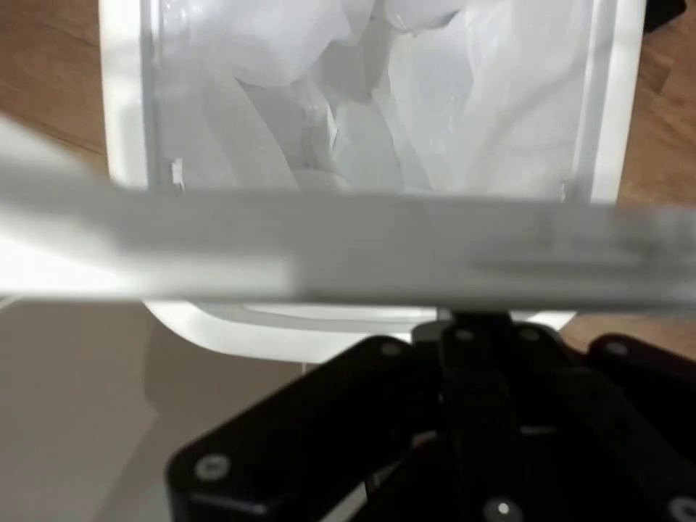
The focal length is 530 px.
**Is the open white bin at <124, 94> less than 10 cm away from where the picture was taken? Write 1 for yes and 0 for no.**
0

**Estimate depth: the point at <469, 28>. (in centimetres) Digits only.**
49.6

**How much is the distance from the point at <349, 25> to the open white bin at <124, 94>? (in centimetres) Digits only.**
29.7

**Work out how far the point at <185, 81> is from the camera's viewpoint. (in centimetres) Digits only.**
35.4

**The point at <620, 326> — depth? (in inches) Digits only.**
39.4

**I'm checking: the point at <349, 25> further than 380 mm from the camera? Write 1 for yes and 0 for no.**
1

